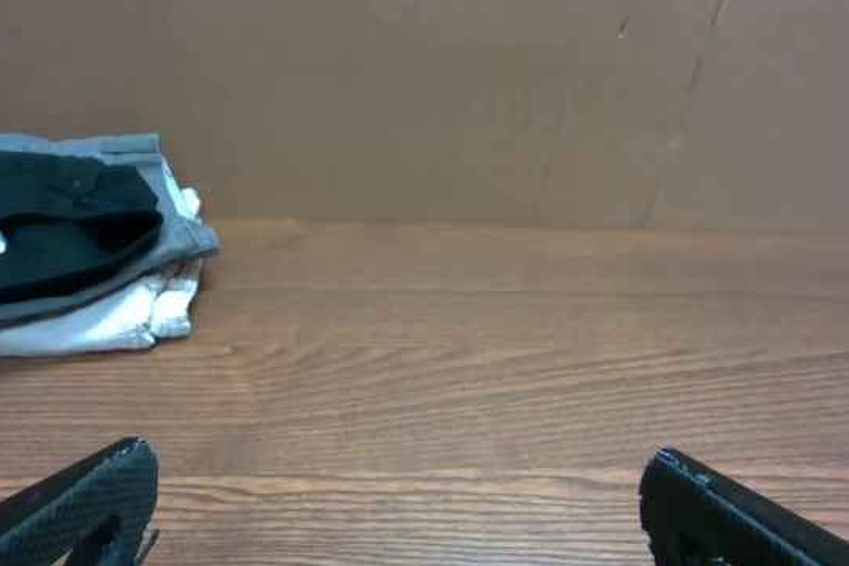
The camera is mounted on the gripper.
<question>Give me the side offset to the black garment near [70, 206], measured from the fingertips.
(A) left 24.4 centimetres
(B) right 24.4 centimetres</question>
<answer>A</answer>
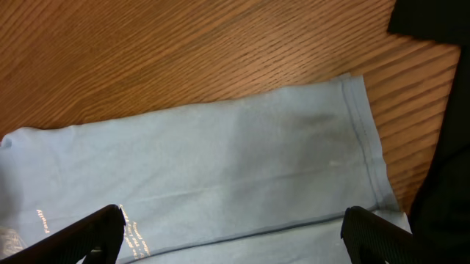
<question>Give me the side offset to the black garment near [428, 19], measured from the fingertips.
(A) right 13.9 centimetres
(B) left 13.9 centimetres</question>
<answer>A</answer>
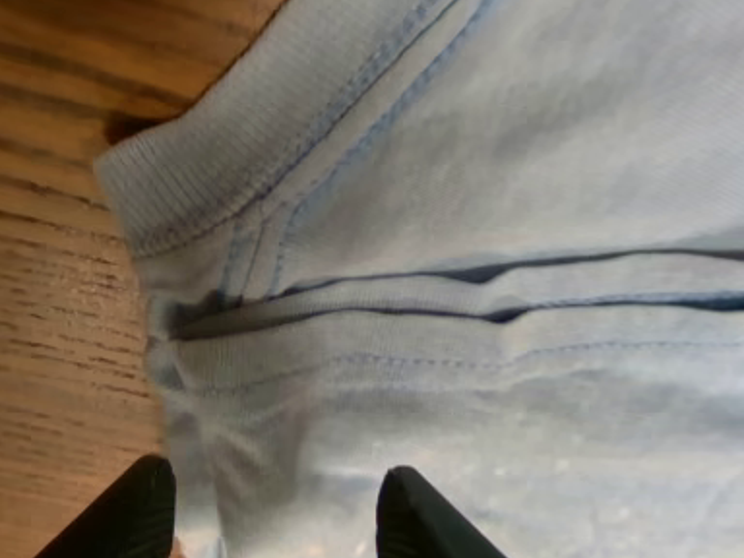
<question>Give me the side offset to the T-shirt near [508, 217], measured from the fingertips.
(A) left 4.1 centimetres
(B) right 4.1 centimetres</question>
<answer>B</answer>
